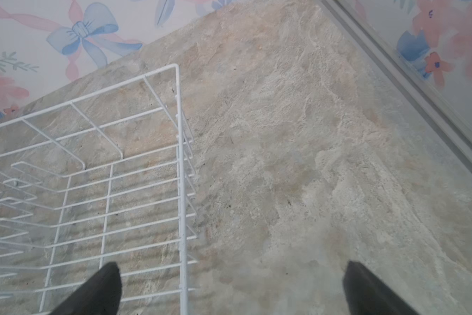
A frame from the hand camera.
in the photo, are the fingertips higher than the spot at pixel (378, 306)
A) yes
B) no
A
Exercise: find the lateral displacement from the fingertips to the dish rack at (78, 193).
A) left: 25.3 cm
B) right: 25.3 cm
A
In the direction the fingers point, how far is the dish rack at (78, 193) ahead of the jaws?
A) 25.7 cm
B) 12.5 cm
A
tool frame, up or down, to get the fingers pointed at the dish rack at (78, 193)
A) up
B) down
B
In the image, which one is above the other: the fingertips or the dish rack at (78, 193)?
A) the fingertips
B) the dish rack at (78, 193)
B
